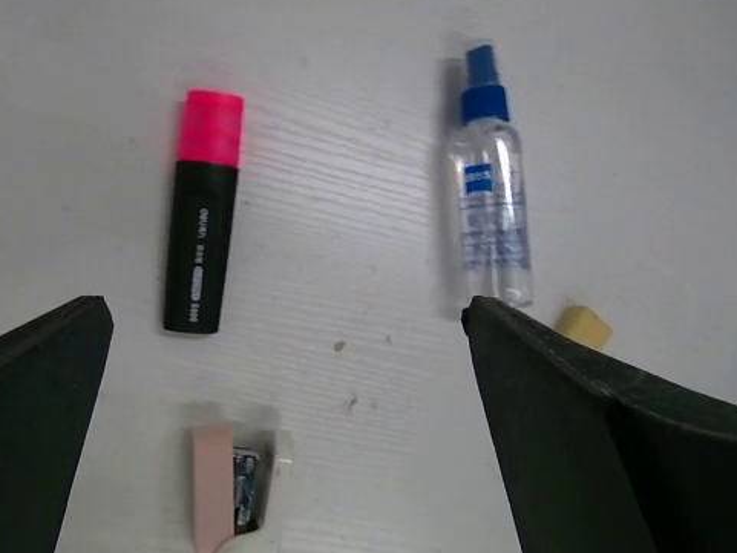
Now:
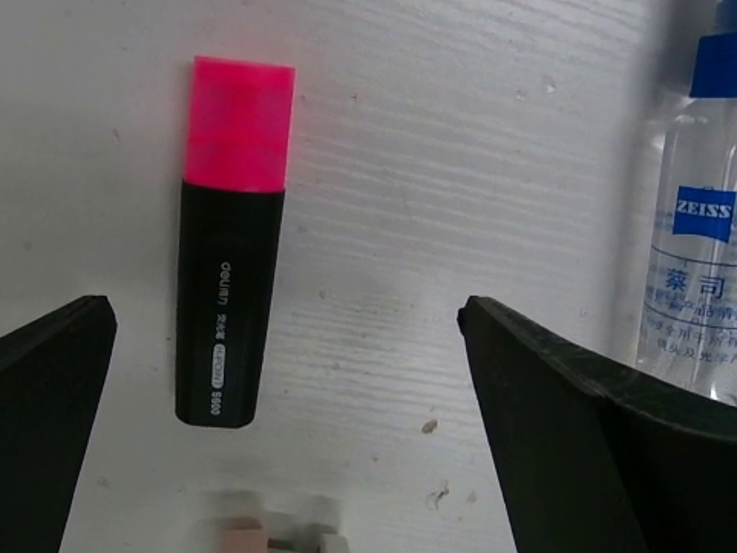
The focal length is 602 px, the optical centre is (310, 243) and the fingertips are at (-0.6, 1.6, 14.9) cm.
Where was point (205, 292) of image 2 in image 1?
[188, 231]
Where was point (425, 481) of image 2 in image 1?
[340, 391]
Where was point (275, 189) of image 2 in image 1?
[234, 165]
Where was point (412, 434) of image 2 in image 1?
[327, 350]
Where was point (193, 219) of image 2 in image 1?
[183, 183]
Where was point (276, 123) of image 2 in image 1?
[234, 127]
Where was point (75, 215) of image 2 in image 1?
[101, 190]
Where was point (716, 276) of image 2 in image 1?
[492, 212]
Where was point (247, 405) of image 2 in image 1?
[214, 318]
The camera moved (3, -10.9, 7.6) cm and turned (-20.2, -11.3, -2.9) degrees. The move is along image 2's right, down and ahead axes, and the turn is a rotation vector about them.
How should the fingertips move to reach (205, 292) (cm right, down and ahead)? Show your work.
Match in image 1: (188, 231)
Lens distortion: small
Corrected for the turn = (188, 231) rotated by (20.2, 11.3, 2.9) degrees = (312, 6)
Shift in y = 6 - 292 = -286 px
Pixels from centre = 6 - 243 = -237 px
Depth = (focal length × move down - pixels from centre × move ahead) / shift = (602 × (-10.9) - (-237) × 7.6) / (-286) = (-6561.8 - (-1801.2)) / (-286) = -4760.6 / (-286) = 16.6 cm
Right of the camera = (x - centre x) × depth / focal length = (205 - 310) × 16.6 / 602 = -2.9 cm
Down from the camera = (y - centre y) × depth / focal length = (292 - 243) × 16.6 / 602 = 1.4 cm
From the fingertips = (right, down, depth) - fingertips = (-2.9, 1.4, 16.6) - (-0.6, 1.6, 14.9) = (-2.3, -0.2, 1.7) cm
Would closing now pinch that exact spot? maybe
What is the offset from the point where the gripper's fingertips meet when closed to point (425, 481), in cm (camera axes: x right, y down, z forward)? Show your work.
Match in image 1: (340, 391)
Lens distortion: small
Corrected for the turn = (340, 391) rotated by (20.2, 11.3, 2.9) degrees = (459, 181)
Shift in y = 181 - 481 = -300 px
Pixels from centre = 181 - 243 = -62 px
Depth = (focal length × move down - pixels from centre × move ahead) / shift = (602 × (-10.9) - (-62) × 7.6) / (-300) = (-6561.8 - (-471.2)) / (-300) = -6090.6 / (-300) = 20.3 cm
Right of the camera = (x - centre x) × depth / focal length = (425 - 310) × 20.3 / 602 = 3.9 cm
Down from the camera = (y - centre y) × depth / focal length = (481 - 243) × 20.3 / 602 = 8.0 cm
From the fingertips = (right, down, depth) - fingertips = (3.9, 8.0, 20.3) - (-0.6, 1.6, 14.9) = (4.5, 6.4, 5.4) cm
Would closing now pinch that exact spot? no
